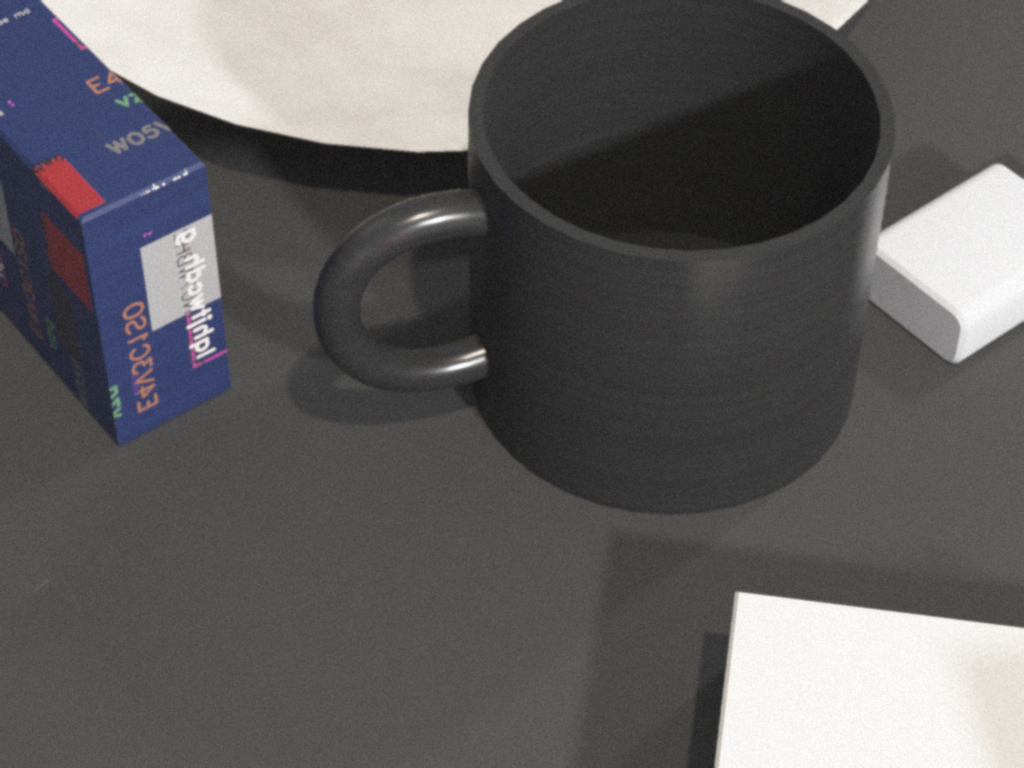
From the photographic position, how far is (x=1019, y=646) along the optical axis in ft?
1.541

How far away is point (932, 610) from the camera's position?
50.8 centimetres

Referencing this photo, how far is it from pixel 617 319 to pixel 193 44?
0.591 feet

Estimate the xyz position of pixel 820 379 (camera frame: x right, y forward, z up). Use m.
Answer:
(0.065, 0.512, 0.001)

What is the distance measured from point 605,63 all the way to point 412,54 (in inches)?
3.87

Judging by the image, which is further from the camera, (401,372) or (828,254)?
(401,372)

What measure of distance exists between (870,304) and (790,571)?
0.275 ft

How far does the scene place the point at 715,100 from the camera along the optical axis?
54.8cm

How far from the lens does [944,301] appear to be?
54.7cm

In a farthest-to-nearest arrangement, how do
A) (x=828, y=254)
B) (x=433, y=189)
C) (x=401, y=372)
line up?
(x=433, y=189) → (x=401, y=372) → (x=828, y=254)

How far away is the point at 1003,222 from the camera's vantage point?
0.565 m

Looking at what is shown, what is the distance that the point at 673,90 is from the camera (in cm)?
54.8

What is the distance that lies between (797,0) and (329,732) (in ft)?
0.791

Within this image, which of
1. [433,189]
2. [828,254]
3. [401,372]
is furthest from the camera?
[433,189]

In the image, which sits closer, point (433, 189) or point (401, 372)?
point (401, 372)

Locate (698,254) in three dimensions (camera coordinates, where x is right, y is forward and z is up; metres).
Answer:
(0.036, 0.471, 0.025)

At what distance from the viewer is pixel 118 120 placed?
507mm

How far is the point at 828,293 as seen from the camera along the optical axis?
0.492 m

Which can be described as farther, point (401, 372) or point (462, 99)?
point (462, 99)

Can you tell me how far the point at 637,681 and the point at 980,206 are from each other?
0.497 ft

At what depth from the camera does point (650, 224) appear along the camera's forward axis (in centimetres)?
57.8

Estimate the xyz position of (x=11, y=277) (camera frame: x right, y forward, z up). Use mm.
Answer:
(-113, 546, 24)

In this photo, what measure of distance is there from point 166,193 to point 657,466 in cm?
11.8
